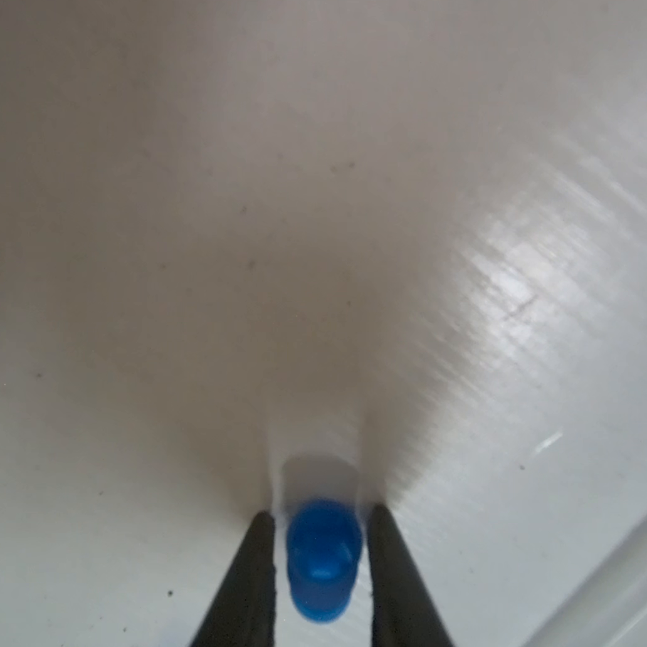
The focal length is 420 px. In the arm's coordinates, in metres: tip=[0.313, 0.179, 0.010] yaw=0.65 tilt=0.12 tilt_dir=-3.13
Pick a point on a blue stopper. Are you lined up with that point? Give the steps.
Blue stopper: at (326, 530)
Where the gripper would land: (319, 529)
Gap right in the image ≈ 0.002 m
Gap up in the image ≈ 0.009 m
Image right, in the arm's axes = (cos(yaw), sin(yaw)) = (cos(0.65), sin(0.65)) = (0.796, 0.605)
Image up, in the arm's axes = (-sin(yaw), cos(yaw)) = (-0.605, 0.796)
Move = gap right · image right + gap up · image up = 0.002 · (0.796, 0.605) + 0.009 · (-0.605, 0.796) = (-0.004, 0.008) m
New position = tip + move = (0.313, 0.179) + (-0.004, 0.008) = (0.309, 0.187) m
Distance to move = √((-0.004)² + 0.008²) = 0.009 m
Lined up (within 0.02 m)? 0.009 < 0.02, so yes
